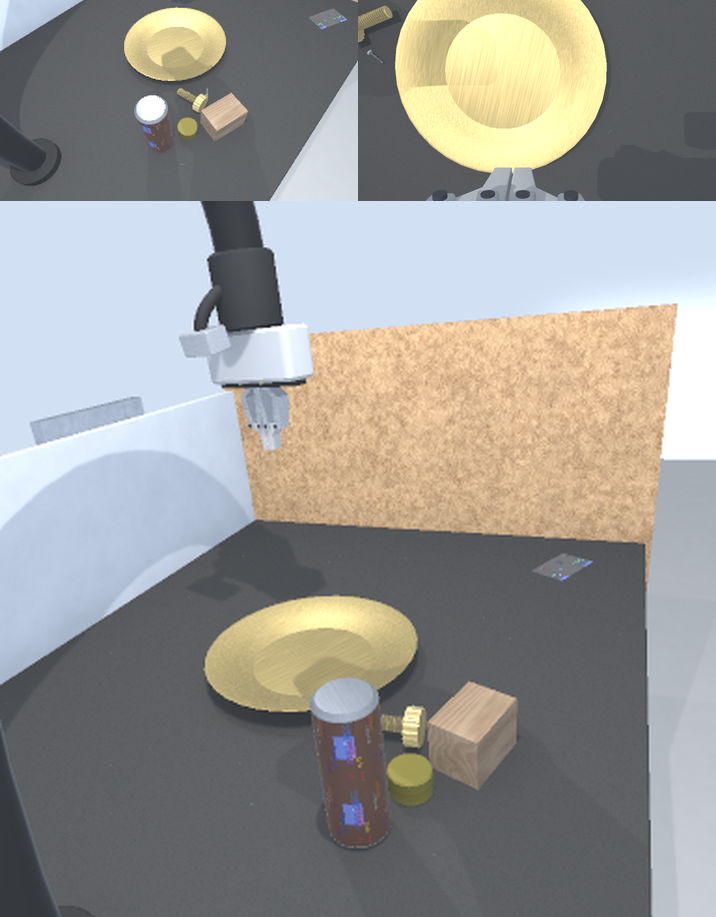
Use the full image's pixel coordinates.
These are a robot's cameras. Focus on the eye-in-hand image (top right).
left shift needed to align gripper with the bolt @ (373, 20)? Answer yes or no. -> Yes
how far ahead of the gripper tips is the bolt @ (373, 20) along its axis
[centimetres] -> ~24.3 centimetres
